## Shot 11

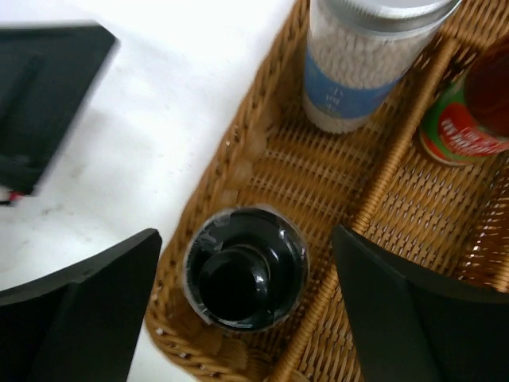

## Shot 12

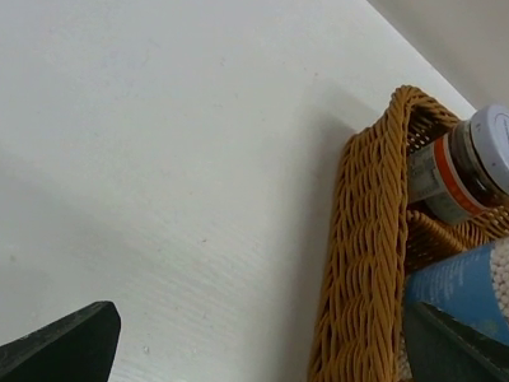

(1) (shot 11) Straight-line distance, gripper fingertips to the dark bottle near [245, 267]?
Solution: 4.0 cm, roughly.
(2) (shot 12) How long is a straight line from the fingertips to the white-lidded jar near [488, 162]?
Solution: I estimate 21.2 cm.
